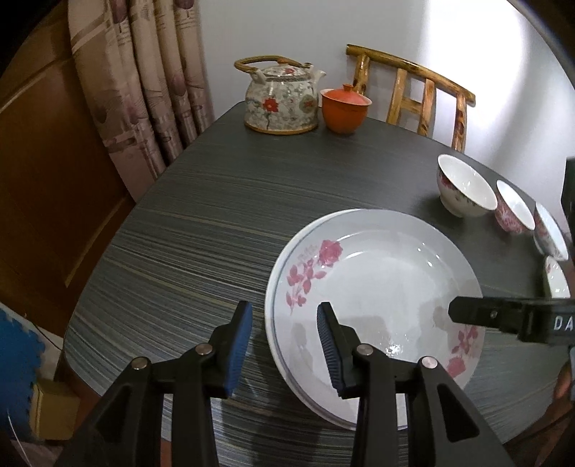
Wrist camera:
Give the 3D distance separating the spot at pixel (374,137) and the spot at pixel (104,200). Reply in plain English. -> Looks like 84.4cm.
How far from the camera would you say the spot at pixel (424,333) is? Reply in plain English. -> 14.8cm from the camera.
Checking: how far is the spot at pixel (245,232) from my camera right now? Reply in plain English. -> Looks like 21.5cm.
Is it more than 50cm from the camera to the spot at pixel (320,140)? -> No.
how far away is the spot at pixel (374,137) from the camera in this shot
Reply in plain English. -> Somewhere near 34.9cm.
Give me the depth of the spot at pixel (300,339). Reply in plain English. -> Approximately 14.6cm.
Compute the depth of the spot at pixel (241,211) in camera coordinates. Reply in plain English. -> Looks like 23.1cm.
